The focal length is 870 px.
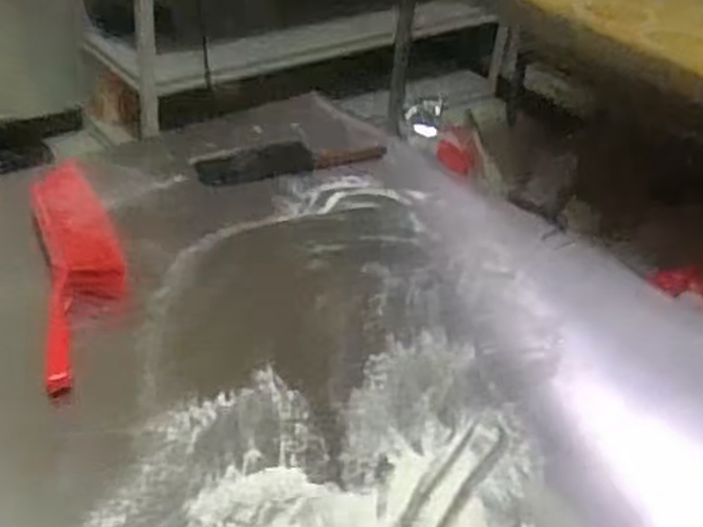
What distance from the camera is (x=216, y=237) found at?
3.667 feet

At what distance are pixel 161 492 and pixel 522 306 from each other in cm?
51.2

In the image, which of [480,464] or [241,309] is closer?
[480,464]

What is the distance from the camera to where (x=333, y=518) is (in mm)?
769

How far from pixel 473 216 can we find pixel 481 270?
0.150 metres

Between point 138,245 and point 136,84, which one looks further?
point 136,84

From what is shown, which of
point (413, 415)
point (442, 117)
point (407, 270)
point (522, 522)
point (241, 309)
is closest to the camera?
point (522, 522)

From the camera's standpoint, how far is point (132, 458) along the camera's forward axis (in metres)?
0.813

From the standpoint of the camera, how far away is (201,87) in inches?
110.98

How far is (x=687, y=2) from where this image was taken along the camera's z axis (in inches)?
86.54

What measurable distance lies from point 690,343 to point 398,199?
0.438 m

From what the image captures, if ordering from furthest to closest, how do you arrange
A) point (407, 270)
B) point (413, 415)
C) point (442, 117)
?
point (442, 117) > point (407, 270) > point (413, 415)

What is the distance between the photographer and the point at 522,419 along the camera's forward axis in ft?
2.920

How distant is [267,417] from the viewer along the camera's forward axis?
867 mm

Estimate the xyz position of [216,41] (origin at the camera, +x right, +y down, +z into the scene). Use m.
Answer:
(-0.430, -0.705, 2.750)

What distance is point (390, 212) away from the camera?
1.223 metres

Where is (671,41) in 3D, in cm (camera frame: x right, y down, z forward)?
(71.8, -50.0, 200.3)

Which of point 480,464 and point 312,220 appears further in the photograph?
point 312,220

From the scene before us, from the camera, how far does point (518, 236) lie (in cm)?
119.4

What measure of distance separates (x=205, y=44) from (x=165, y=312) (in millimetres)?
1954

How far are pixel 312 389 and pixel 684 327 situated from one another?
460mm

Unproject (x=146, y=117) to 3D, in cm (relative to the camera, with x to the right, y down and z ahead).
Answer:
(-67.6, -48.4, 285.2)

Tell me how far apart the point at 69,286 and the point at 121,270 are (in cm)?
6.2
